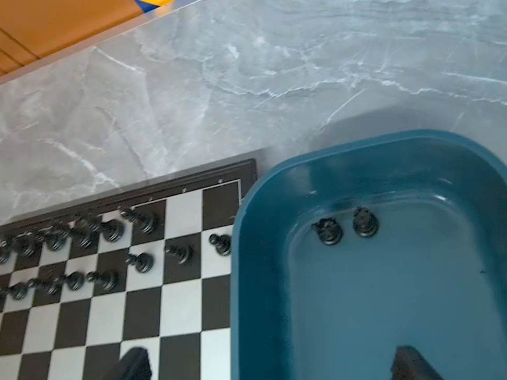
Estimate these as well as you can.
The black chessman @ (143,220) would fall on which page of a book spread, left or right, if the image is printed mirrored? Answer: Right.
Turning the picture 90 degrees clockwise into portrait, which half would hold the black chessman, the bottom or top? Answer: Top.
